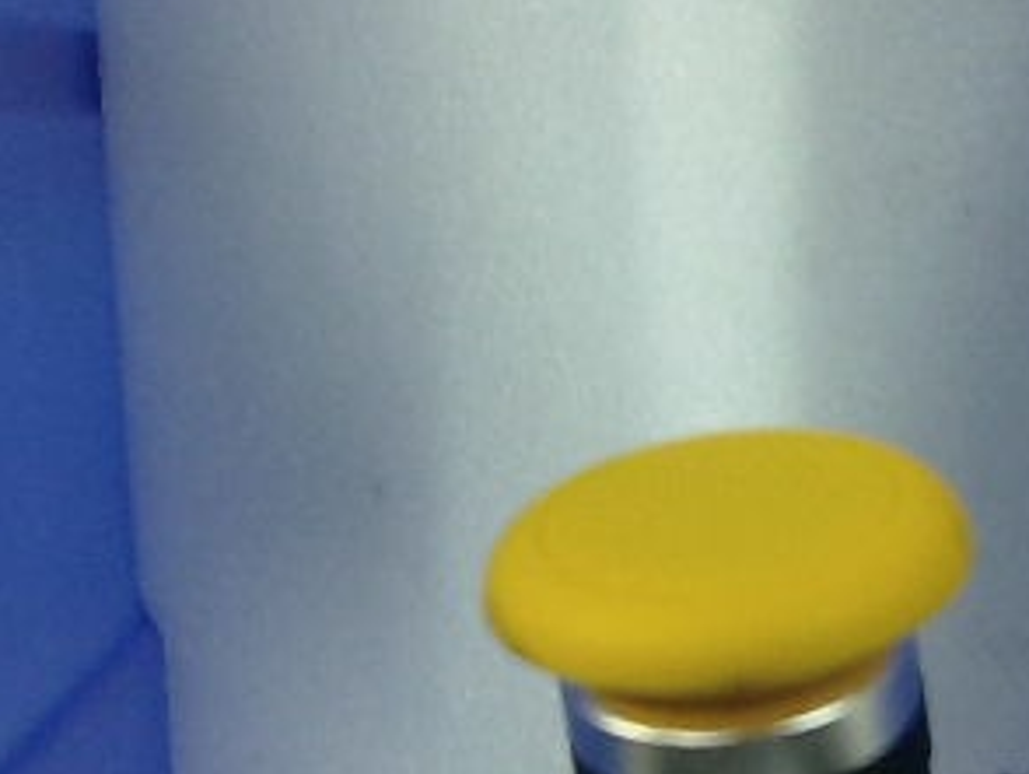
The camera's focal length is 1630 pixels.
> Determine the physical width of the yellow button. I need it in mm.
41
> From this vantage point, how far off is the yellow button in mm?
130
